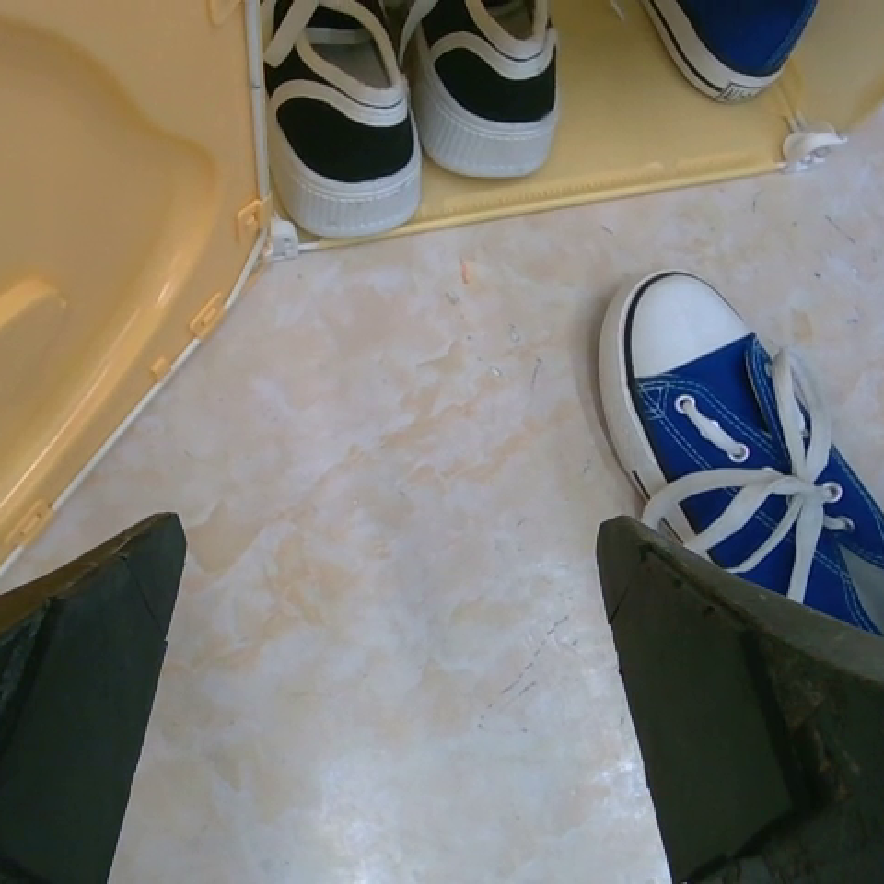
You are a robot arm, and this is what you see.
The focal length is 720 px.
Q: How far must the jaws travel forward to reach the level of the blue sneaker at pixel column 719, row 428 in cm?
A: 15 centimetres
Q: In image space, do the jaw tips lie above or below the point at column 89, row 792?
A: above
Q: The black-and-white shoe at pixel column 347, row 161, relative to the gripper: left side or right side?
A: left
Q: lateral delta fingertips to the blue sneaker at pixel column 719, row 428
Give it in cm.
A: right: 16 centimetres
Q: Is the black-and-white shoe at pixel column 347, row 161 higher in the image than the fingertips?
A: yes
